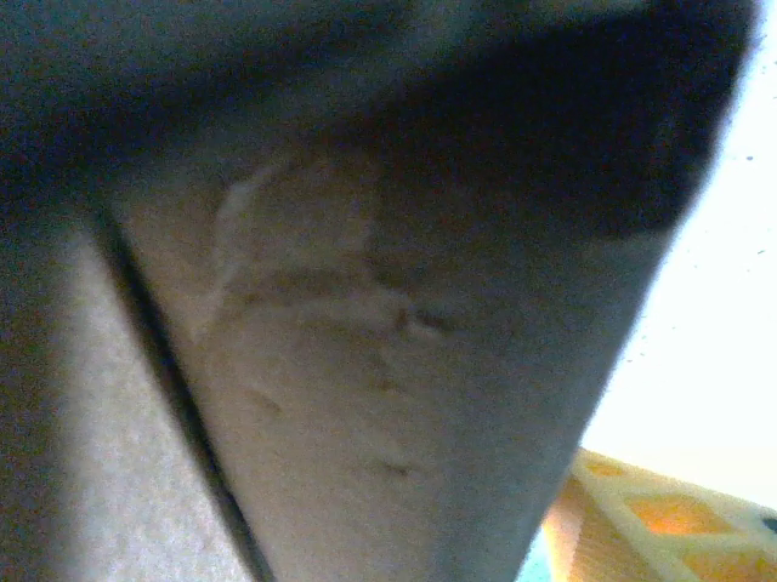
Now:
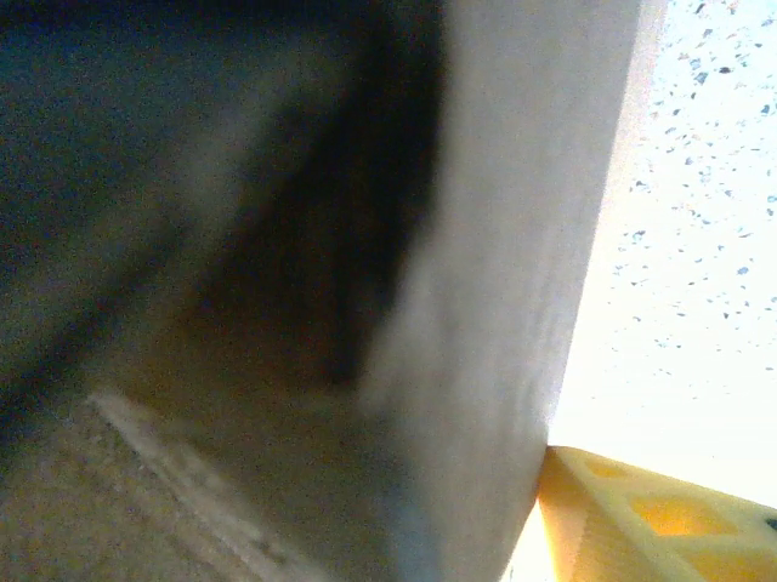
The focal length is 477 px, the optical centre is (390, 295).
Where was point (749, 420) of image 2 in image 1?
[635, 406]
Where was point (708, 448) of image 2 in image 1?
[616, 442]
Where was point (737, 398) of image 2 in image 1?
[619, 389]
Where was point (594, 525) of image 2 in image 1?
on the gripper
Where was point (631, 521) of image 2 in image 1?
on the gripper
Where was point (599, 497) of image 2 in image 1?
on the gripper
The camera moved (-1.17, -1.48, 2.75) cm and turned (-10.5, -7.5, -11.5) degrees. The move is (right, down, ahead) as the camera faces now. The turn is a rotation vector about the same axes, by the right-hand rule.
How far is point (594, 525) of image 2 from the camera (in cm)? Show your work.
In image 1: it moves with the camera, so can't triangulate
Depth ~ 6.9 cm
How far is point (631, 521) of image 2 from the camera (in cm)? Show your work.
In image 1: it moves with the camera, so can't triangulate
Depth ~ 6.3 cm
